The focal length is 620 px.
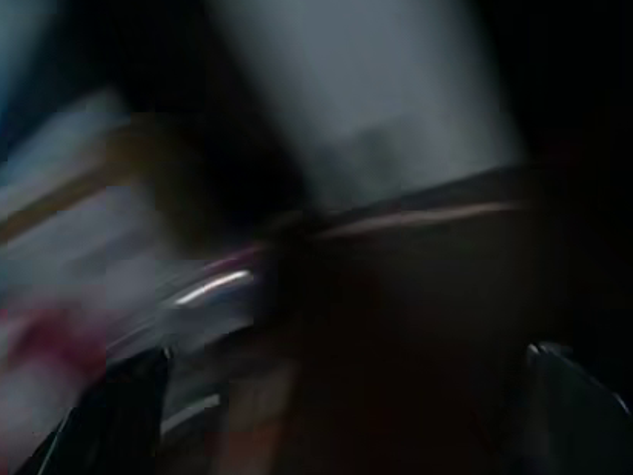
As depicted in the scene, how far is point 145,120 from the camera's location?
92.2 cm

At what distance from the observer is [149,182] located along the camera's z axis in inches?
32.55

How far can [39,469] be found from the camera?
73mm

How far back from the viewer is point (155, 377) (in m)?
0.10

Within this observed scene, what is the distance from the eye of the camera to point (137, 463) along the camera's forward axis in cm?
9.2

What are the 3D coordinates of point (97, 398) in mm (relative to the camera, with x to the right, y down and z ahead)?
(-31, 23, 86)

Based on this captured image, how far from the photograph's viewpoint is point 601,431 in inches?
3.48

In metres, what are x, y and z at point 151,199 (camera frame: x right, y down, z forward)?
(-0.214, -0.049, 0.807)

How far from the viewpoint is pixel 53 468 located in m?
0.07

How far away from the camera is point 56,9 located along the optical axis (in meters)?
0.90

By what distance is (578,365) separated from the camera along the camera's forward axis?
0.10 metres
